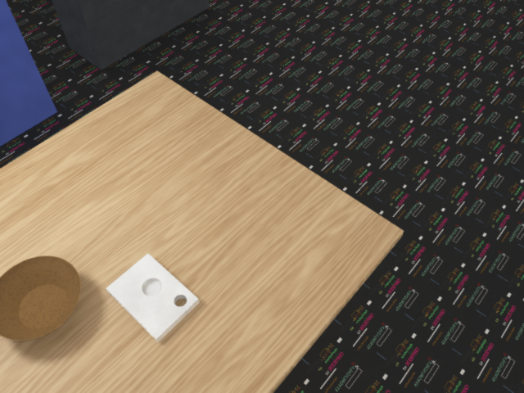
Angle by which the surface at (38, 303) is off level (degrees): 0
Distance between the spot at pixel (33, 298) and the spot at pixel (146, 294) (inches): 7.9
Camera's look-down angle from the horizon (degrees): 53
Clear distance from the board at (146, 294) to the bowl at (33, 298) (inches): 1.8
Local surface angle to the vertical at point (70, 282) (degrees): 43
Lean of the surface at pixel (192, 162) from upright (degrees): 90
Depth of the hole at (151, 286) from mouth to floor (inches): 0.4
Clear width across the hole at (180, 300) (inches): 0.9
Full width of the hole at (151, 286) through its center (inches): 1.4
